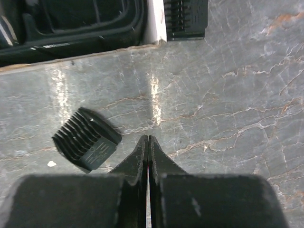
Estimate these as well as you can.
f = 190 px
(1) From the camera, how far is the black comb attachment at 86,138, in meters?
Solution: The camera is separated from the black comb attachment at 86,138 by 0.169 m.
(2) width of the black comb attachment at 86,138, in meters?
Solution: From the image, the width of the black comb attachment at 86,138 is estimated at 0.051 m.
